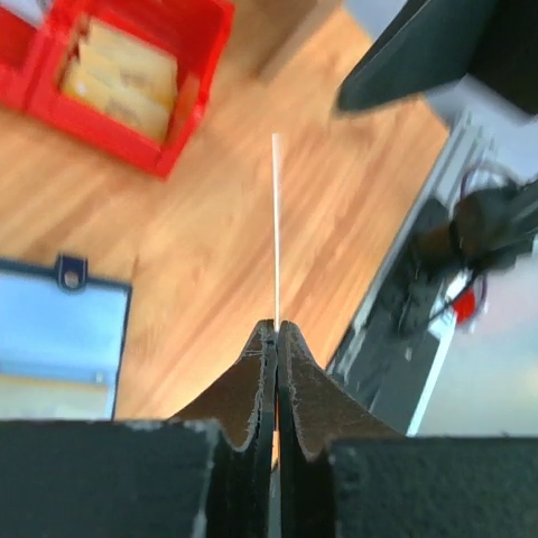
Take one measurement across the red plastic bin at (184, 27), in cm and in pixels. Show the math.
Real size ~ 12.7 cm
Edge pixels: (44, 40), (209, 94)
Size in pixels = sqrt((209 - 44)**2 + (94 - 40)**2) = 174 px
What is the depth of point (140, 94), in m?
0.448
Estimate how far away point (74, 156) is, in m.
0.411
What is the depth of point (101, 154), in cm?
42.4
